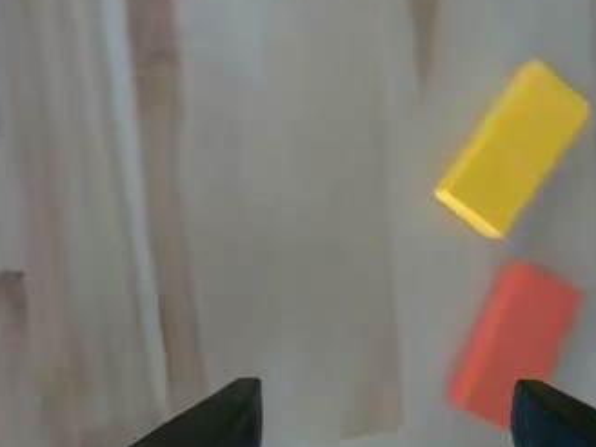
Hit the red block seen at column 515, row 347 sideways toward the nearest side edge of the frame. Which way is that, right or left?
right

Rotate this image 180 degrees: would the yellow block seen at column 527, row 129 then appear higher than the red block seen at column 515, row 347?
no

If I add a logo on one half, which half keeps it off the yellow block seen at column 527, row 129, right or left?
left

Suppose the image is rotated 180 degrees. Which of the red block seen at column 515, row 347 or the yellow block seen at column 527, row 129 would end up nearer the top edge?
the red block

